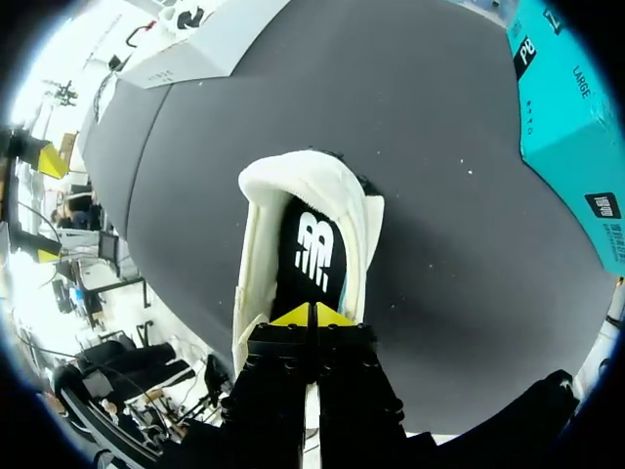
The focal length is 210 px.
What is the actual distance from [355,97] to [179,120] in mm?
283

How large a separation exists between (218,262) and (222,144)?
14.9 centimetres

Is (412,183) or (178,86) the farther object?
(178,86)

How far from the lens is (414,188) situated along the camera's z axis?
171 mm

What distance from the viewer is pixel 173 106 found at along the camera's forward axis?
0.264 m

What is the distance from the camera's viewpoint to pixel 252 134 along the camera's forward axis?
21.5 cm

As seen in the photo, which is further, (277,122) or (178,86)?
(178,86)

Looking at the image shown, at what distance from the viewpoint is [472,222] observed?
15.6 centimetres

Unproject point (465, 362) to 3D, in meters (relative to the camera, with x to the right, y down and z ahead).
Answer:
(0.180, 0.158, 0.158)

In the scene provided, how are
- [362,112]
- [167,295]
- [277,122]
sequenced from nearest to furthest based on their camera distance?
[362,112]
[277,122]
[167,295]

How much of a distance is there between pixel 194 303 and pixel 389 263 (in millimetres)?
268

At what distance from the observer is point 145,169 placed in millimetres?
289

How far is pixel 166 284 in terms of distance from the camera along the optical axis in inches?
10.87

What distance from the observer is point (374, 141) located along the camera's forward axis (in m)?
0.179

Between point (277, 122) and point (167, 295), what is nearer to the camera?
point (277, 122)

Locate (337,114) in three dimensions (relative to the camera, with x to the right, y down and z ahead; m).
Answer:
(0.024, -0.118, 0.187)

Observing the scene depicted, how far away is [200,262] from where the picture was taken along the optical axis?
0.805 feet

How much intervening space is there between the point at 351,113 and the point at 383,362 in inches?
10.53

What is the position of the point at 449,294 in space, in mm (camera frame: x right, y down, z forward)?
(133, 63, 165)

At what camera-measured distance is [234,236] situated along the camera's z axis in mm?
226

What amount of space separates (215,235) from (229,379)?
3.317ft

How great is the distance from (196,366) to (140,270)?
169.8 centimetres

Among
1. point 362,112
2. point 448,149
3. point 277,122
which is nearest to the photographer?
point 448,149
